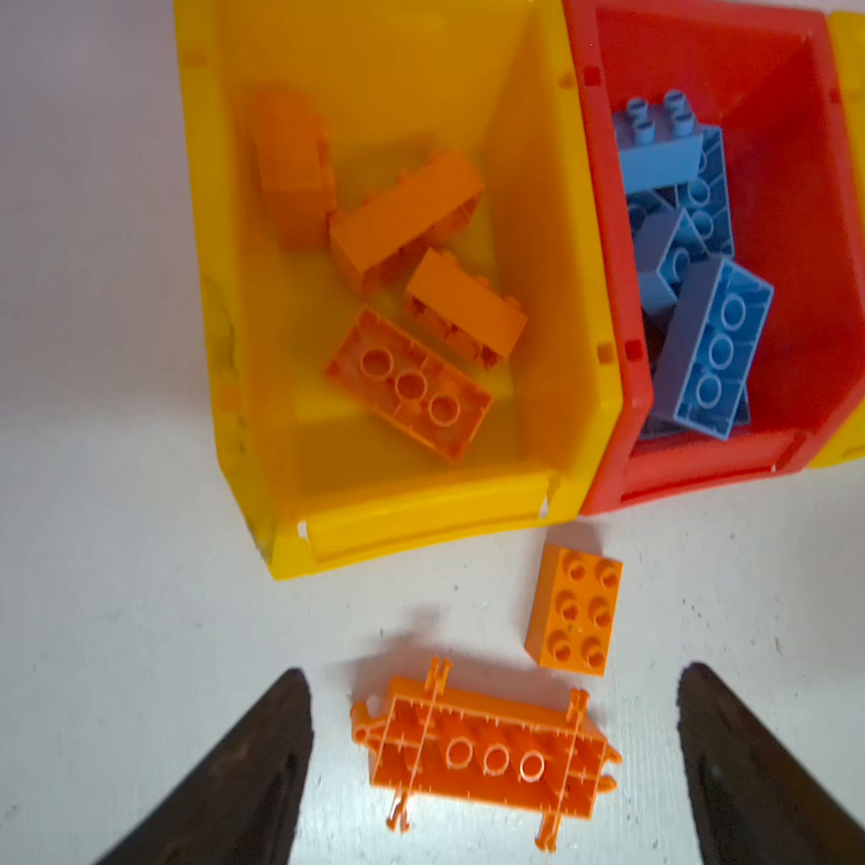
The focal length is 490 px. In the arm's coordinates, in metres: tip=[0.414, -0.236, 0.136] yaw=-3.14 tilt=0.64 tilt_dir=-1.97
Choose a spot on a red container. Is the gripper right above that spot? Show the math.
Red container: pixel (750, 58)
Where the gripper would land: (402, 582)
Error right in the image ~ 0.131 m
Error up in the image ~ 0.206 m
Image right, in the arm's axes = (cos(yaw), sin(yaw)) = (cos(-3.14), sin(-3.14)) = (-1.000, -0.002)
Image up, in the arm's axes = (-sin(yaw), cos(yaw)) = (0.002, -1.000)
Move = error right * image right + error up * image up = 0.131 * (-1.000, -0.002) + 0.206 * (0.002, -1.000) = (-0.131, -0.206) m
New position = tip + move = (0.414, -0.236) + (-0.131, -0.206) = (0.283, -0.442) m
Distance to move = sqrt((-0.131)**2 + (-0.206)**2) = 0.244 m
Lined up (within 0.02 m)? 0.244 >= 0.02, so no
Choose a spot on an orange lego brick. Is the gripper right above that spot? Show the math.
Orange lego brick: pixel (384, 367)
Where the gripper would land: (402, 582)
Error right in the image ~ -0.012 m
Error up in the image ~ 0.083 m
Image right, in the arm's axes = (cos(yaw), sin(yaw)) = (cos(-3.14), sin(-3.14)) = (-1.000, -0.002)
Image up, in the arm's axes = (-sin(yaw), cos(yaw)) = (0.002, -1.000)
Move = error right * image right + error up * image up = -0.012 * (-1.000, -0.002) + 0.083 * (0.002, -1.000) = (0.012, -0.083) m
New position = tip + move = (0.414, -0.236) + (0.012, -0.083) = (0.426, -0.319) m
Distance to move = sqrt(0.012**2 + (-0.083)**2) = 0.084 m
Lined up (within 0.02 m)? 0.084 >= 0.02, so no
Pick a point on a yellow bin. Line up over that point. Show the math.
Yellow bin: pixel (422, 76)
Where the gripper would land: (402, 582)
Error right in the image ~ -0.003 m
Error up in the image ~ 0.184 m
Image right, in the arm's axes = (cos(yaw), sin(yaw)) = (cos(-3.14), sin(-3.14)) = (-1.000, -0.002)
Image up, in the arm's axes = (-sin(yaw), cos(yaw)) = (0.002, -1.000)
Move = error right * image right + error up * image up = -0.003 * (-1.000, -0.002) + 0.184 * (0.002, -1.000) = (0.003, -0.184) m
New position = tip + move = (0.414, -0.236) + (0.003, -0.184) = (0.417, -0.420) m
Distance to move = sqrt(0.003**2 + (-0.184)**2) = 0.184 m
Lined up to begin with (within 0.02 m)? 0.184 >= 0.02, so no
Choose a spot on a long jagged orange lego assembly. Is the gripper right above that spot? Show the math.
Long jagged orange lego assembly: pixel (466, 746)
Where the gripper would land: (402, 582)
Error right in the image ~ 0.024 m
Error up in the image ~ -0.059 m
Image right, in the arm's axes = (cos(yaw), sin(yaw)) = (cos(-3.14), sin(-3.14)) = (-1.000, -0.002)
Image up, in the arm's axes = (-sin(yaw), cos(yaw)) = (0.002, -1.000)
Move = error right * image right + error up * image up = 0.024 * (-1.000, -0.002) + (-0.059) * (0.002, -1.000) = (-0.024, 0.059) m
New position = tip + move = (0.414, -0.236) + (-0.024, 0.059) = (0.390, -0.177) m
Distance to move = sqrt((-0.024)**2 + 0.059**2) = 0.064 m
Lined up (within 0.02 m)? 0.064 >= 0.02, so no
